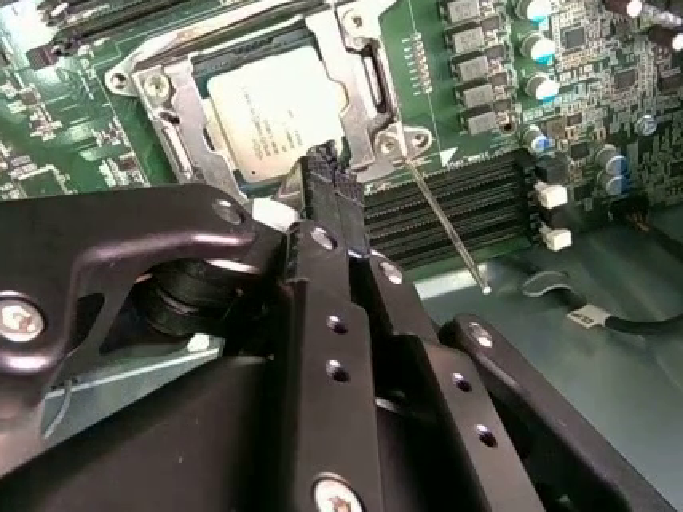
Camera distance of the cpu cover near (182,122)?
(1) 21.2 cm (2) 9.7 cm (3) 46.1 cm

1

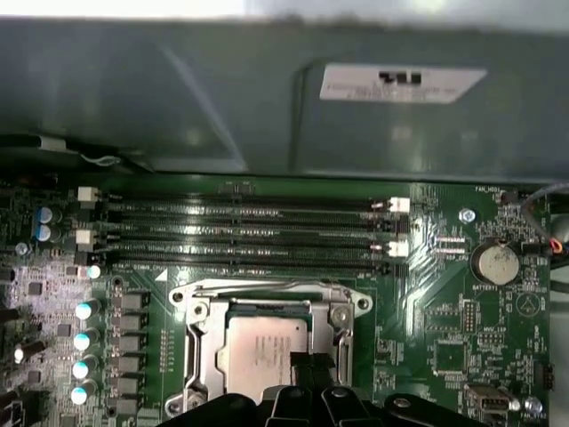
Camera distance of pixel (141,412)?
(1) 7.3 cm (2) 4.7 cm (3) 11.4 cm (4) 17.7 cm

4

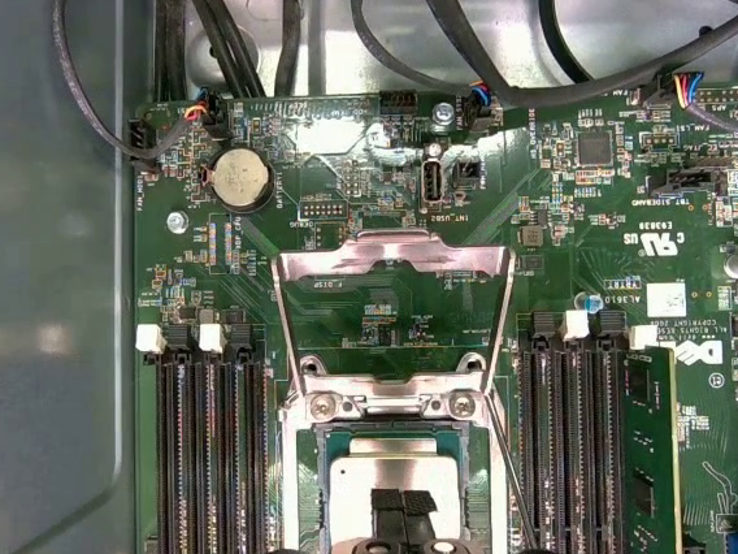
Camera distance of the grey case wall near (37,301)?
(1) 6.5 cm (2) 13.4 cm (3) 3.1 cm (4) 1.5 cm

2

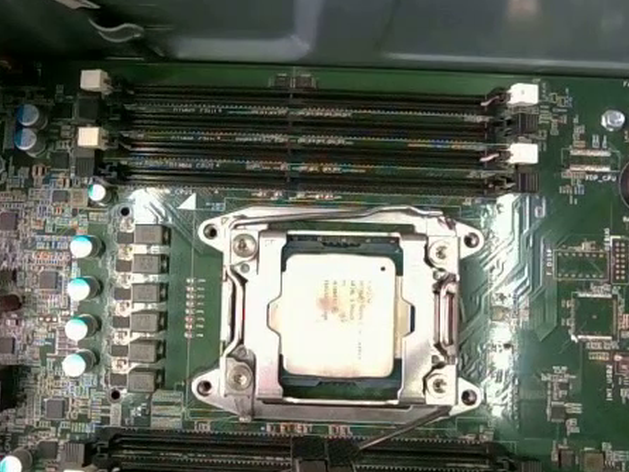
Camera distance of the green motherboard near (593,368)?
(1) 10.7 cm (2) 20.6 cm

2

